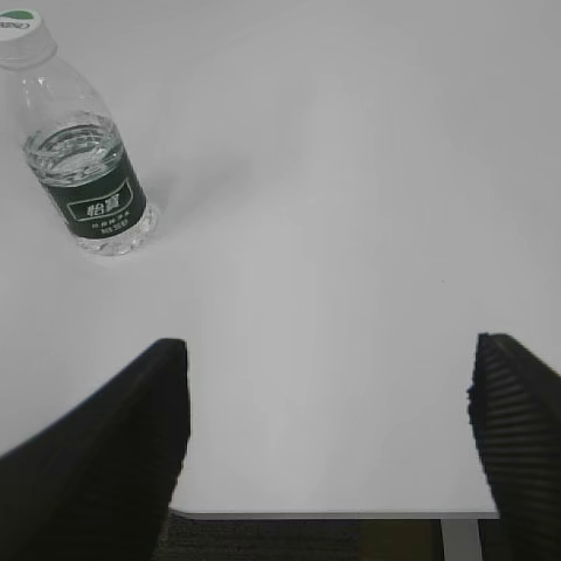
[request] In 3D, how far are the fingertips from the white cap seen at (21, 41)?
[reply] That's about 29 centimeters.
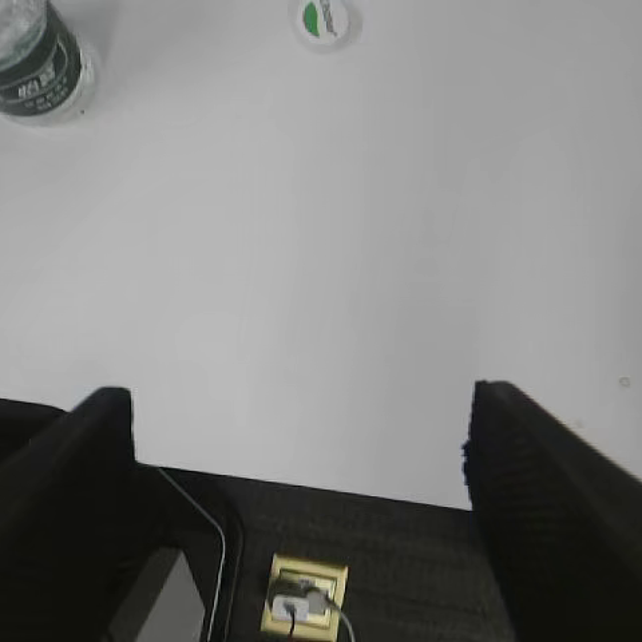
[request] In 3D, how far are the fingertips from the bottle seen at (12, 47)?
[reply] That's about 26 centimeters.
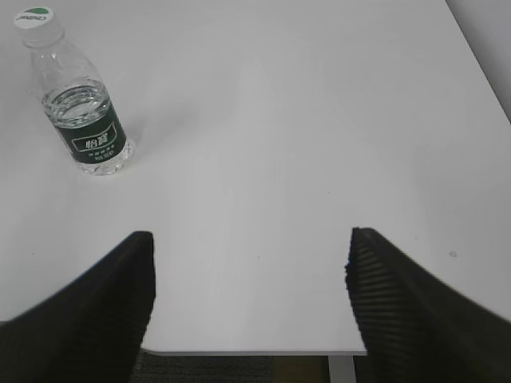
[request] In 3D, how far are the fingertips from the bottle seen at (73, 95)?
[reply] That's about 30 centimeters.
